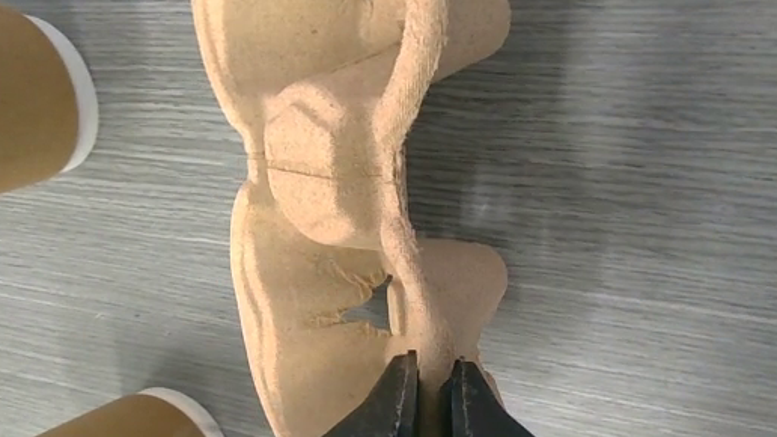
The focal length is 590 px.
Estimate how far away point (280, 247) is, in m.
0.169
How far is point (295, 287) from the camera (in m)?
0.177
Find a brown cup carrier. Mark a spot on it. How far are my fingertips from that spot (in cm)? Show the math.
Where the fingertips would meet: at (438, 372), depth ≈ 14.9 cm
Brown cup carrier: at (321, 139), depth ≈ 13.0 cm
Forward = object depth - fingertip depth = 13.0 - 14.9 = -1.9 cm
Right of the fingertips ≈ -2.5 cm
Down from the fingertips ≈ -5.3 cm
Total distance = √(forward² + right² + down²) = √((-1.9)² + (-2.5)² + (-5.3)²) = 6.2 cm
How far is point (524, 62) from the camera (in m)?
0.182
